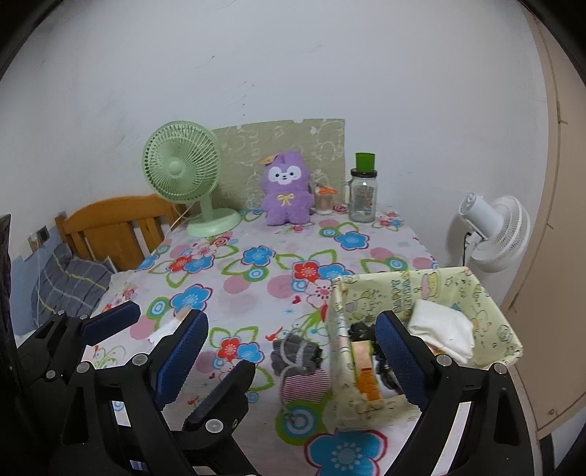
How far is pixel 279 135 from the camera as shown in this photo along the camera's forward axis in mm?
619

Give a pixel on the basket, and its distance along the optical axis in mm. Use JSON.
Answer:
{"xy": [337, 330], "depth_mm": 195}

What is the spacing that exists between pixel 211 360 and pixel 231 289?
151 mm

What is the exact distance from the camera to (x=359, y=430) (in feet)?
0.538

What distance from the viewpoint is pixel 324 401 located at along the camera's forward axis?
0.215 m

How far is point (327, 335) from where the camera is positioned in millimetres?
300

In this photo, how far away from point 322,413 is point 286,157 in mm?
623

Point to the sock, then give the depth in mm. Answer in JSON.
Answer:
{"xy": [297, 353], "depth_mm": 239}

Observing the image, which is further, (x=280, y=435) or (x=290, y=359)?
(x=290, y=359)

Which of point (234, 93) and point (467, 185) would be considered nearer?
point (234, 93)

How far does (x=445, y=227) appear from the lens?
0.730 m

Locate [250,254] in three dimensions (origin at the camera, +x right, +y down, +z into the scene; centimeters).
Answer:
(-9.2, 0.7, 49.9)

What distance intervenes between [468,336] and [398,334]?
183 mm

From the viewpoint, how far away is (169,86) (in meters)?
0.518

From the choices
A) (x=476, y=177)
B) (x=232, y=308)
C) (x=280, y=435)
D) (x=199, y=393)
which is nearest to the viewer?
(x=280, y=435)

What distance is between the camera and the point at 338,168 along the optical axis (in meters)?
0.662

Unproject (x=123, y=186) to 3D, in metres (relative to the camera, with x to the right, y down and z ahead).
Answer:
(-0.679, -0.261, 0.702)

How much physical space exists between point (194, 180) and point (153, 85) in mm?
473

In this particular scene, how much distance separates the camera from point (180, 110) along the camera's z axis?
56.9cm
